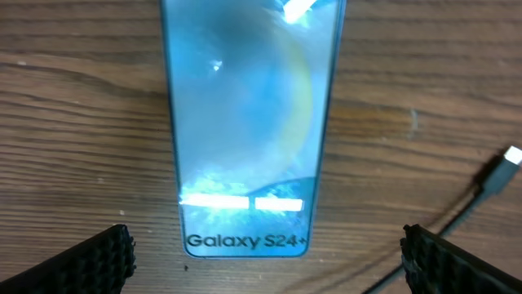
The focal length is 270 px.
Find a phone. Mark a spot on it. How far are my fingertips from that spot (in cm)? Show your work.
Where the fingertips would meet: at (259, 241), depth: about 9.5 cm
Phone: at (250, 48), depth: about 11.4 cm
Ahead = object depth - fingertip depth = 11.4 - 9.5 = 1.9 cm
Right of the fingertips: about -0.4 cm
Down from the fingertips: about -7.6 cm
Straight-line distance = sqrt(ahead^2 + right^2 + down^2) = sqrt(1.9^2 + (-0.4)^2 + (-7.6)^2) = 7.8 cm
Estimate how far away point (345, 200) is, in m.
0.159
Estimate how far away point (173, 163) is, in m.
0.144
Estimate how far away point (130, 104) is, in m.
0.130
